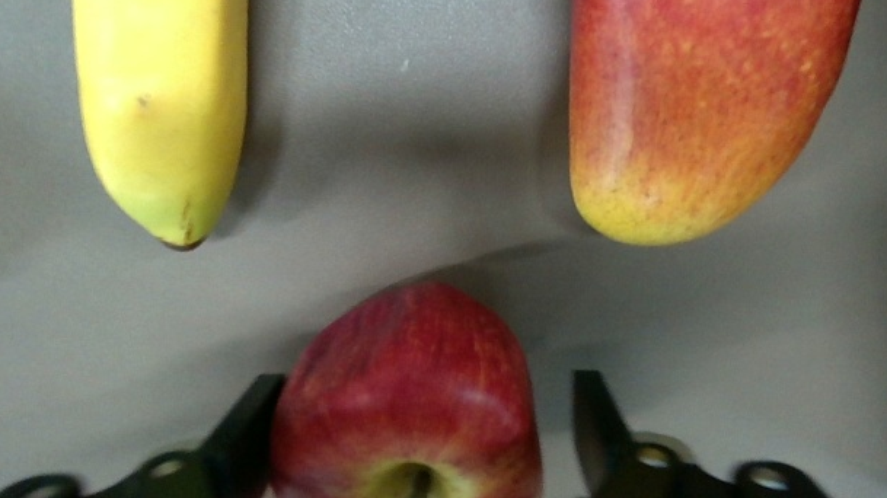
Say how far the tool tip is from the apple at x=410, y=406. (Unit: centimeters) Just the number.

4.3

